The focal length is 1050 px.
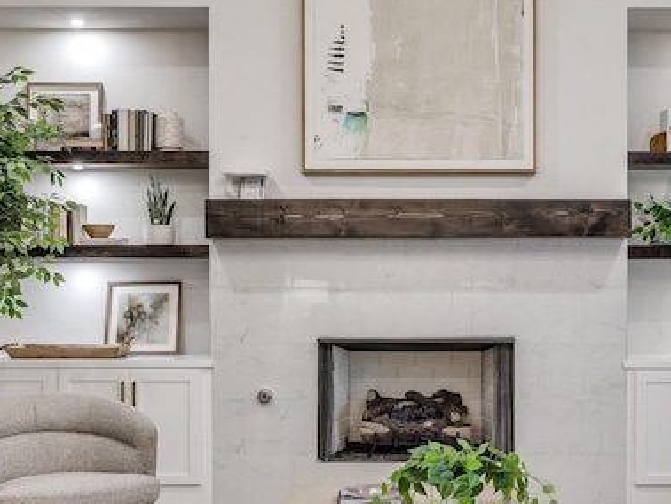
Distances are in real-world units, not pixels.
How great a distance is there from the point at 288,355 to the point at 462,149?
142cm

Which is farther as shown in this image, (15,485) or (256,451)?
(256,451)

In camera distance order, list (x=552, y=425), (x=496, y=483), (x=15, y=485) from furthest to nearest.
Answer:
(x=552, y=425), (x=15, y=485), (x=496, y=483)

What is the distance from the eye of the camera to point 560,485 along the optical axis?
5.40 metres

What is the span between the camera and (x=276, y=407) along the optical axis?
5.51 meters

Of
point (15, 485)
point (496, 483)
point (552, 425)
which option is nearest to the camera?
point (496, 483)

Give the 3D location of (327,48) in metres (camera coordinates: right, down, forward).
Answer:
(-0.04, -1.06, 5.54)

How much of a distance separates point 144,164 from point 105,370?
1134 millimetres

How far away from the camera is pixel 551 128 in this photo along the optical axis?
18.0 ft

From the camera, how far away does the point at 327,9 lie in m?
5.54

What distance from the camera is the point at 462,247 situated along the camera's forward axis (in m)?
5.50

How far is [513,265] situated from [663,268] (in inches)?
41.0

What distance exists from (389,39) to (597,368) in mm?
2039

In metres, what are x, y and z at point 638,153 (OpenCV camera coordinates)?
(1.63, -0.53, 5.58)

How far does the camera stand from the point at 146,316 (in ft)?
19.8

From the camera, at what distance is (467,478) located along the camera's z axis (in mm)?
3094

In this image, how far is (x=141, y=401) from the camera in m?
5.50

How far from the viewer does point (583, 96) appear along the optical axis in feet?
18.0

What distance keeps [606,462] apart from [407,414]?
1084mm

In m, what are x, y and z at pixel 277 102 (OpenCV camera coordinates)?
(-0.30, -0.79, 5.58)

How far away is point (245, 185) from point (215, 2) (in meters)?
0.98

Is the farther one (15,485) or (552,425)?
(552,425)

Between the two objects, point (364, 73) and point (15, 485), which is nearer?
point (15, 485)
